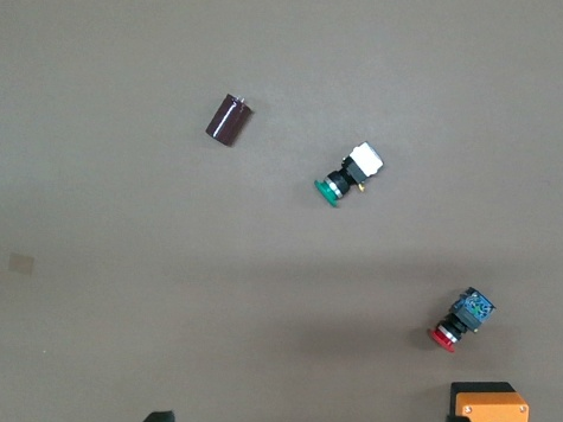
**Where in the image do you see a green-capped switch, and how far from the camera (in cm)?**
(x=350, y=174), 52.3 cm

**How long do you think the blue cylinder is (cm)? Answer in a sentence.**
This image doesn't seem to have a blue cylinder in it.

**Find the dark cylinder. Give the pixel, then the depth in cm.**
(x=229, y=120), 51.5 cm

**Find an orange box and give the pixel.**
(x=492, y=420)

